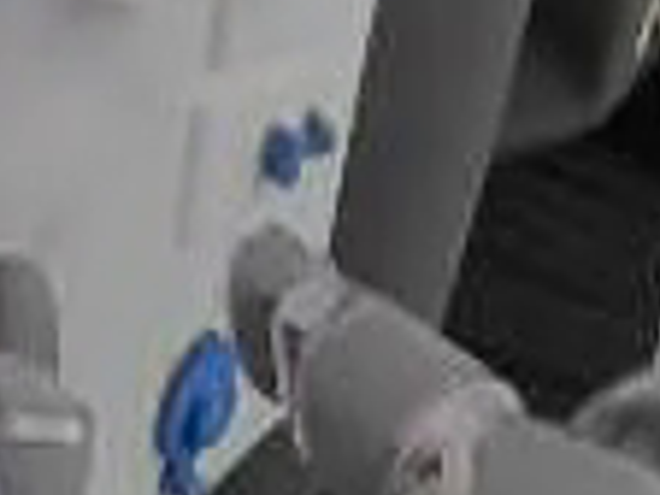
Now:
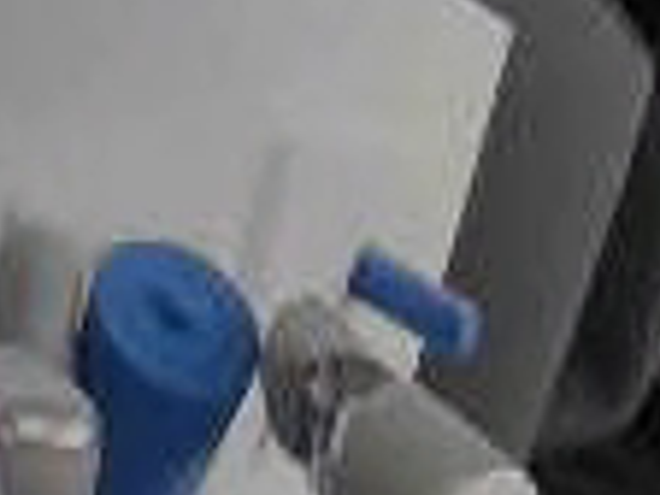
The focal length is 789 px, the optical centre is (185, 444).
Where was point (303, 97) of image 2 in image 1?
out of view
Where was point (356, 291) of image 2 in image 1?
out of view
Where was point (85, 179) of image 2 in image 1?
out of view
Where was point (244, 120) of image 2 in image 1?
out of view
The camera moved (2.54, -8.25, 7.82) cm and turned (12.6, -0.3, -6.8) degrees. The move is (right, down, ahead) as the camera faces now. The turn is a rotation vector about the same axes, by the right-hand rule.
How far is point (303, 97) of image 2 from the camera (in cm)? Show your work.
Match in image 1: out of view, so can't triangulate
Depth ~ 19.5 cm
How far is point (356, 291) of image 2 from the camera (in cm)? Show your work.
Match in image 1: out of view, so can't triangulate
Depth ~ 24.5 cm
